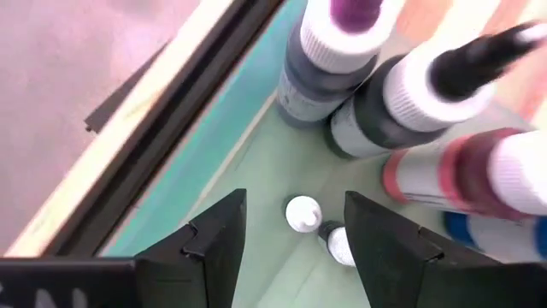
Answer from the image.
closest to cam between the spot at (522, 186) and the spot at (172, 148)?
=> the spot at (522, 186)
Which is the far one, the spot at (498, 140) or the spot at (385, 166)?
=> the spot at (385, 166)
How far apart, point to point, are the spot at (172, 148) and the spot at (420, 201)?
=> ~0.15m
